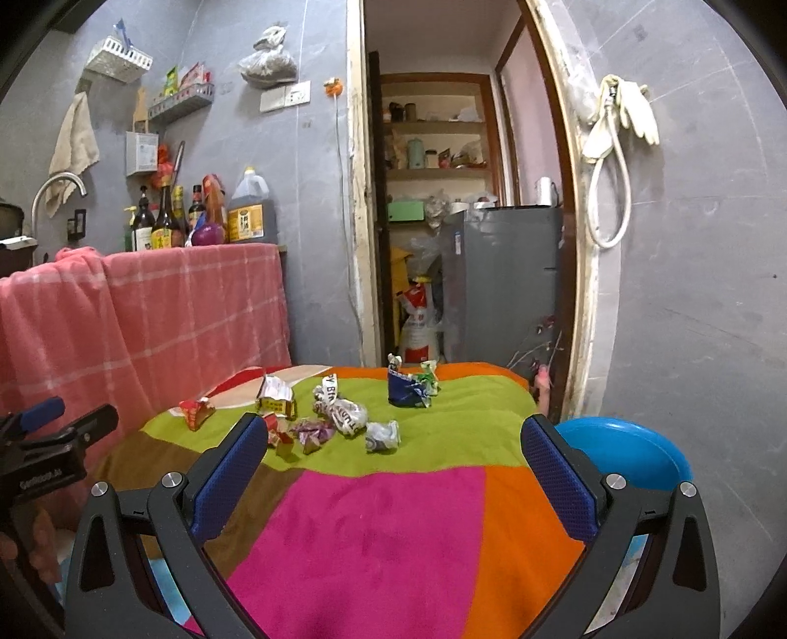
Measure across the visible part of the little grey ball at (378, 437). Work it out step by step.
Physical span ≈ 3.7 cm
Edge pixels: (364, 439), (400, 436)
Apparent span = sqrt((400 - 364)^2 + (439 - 436)^2) = 36 px
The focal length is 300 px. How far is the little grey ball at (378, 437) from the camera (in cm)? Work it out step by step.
Depth = focal length * physical span / apparent span = 300 * 3.7 / 36 = 30.8 cm
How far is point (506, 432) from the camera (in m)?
0.29
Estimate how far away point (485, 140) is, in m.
1.83
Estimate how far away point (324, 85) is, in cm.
69.0
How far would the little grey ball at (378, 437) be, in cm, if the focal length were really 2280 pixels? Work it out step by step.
Depth = focal length * physical span / apparent span = 2280 * 3.7 / 36 = 234.3 cm
